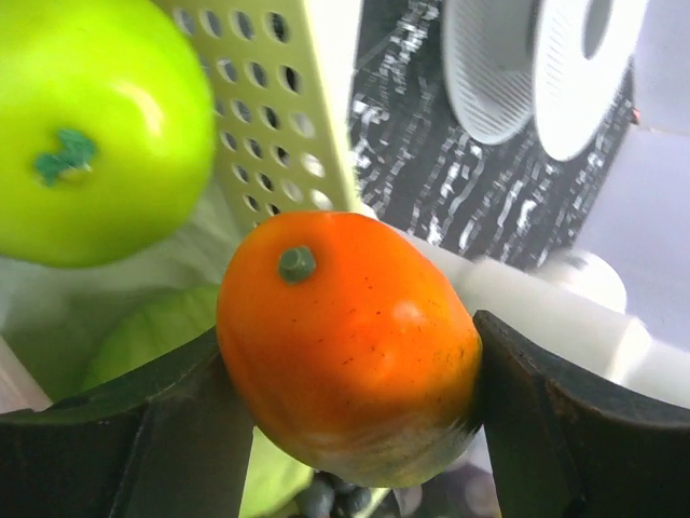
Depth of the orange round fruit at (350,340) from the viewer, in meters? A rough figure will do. Approx. 0.09 m
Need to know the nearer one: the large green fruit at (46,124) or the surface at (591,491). The surface at (591,491)
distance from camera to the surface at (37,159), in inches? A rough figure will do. Approx. 4 in
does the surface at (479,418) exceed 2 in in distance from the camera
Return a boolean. True
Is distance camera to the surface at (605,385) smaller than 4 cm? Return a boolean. False
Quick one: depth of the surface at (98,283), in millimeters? Approx. 192 mm
